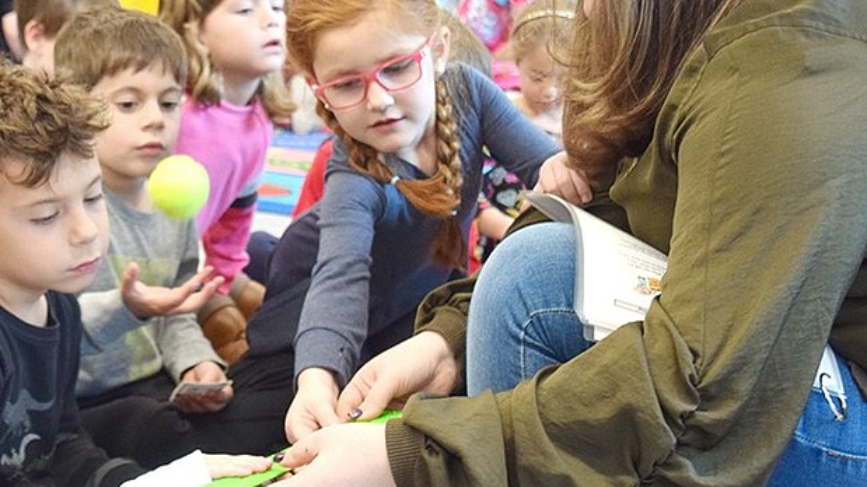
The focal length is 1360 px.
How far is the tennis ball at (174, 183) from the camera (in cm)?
203.1
